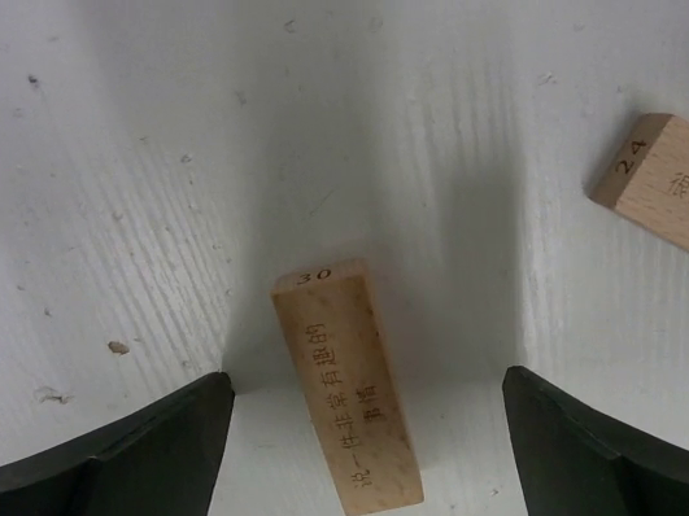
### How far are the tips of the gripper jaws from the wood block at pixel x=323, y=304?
approx 0.032 m

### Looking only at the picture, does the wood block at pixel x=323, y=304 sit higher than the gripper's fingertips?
yes

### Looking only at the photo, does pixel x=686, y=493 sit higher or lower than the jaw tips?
lower

